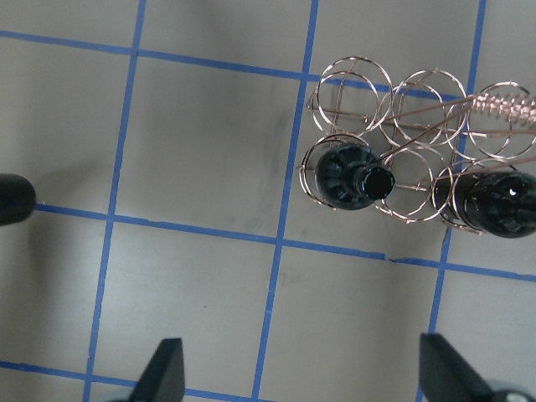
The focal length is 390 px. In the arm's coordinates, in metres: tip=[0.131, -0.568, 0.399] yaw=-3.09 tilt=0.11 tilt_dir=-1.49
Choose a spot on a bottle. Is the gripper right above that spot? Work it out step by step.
Bottle: at (496, 203)
Spot straight below the gripper: (280, 245)
Offset right in the image: about 0.218 m
Offset up in the image: about 0.056 m
Image right, in the arm's axes = (cos(yaw), sin(yaw)) = (cos(-3.09), sin(-3.09)) = (-0.999, -0.052)
Image up, in the arm's axes = (-sin(yaw), cos(yaw)) = (0.052, -0.999)
Move = offset right * image right + offset up * image up = 0.218 * (-0.999, -0.052) + 0.056 * (0.052, -0.999) = (-0.215, -0.067) m
Target = tip + move = (0.131, -0.568) + (-0.215, -0.067) = (-0.084, -0.635) m
Distance to move = sqrt((-0.215)^2 + (-0.067)^2) = 0.225 m
Lined up (within 0.02 m)? 0.225 >= 0.02, so no
